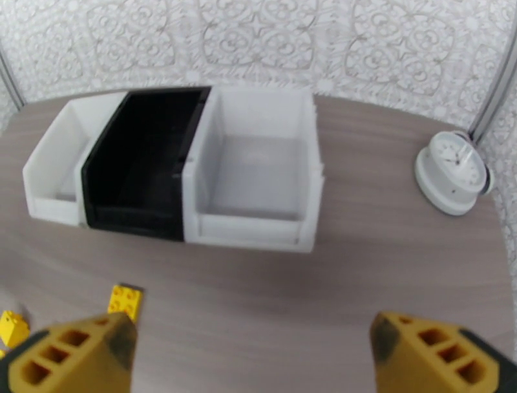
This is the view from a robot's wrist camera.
Suppose a camera move to centre the yellow brick at <126, 299> is too small. Which side of centre will the yellow brick at <126, 299> still be on, right or left?
=> Left.
If this image were split down the middle into two tiles, which tile would hold the black bin at <132, 169>, right or left?
=> Left.
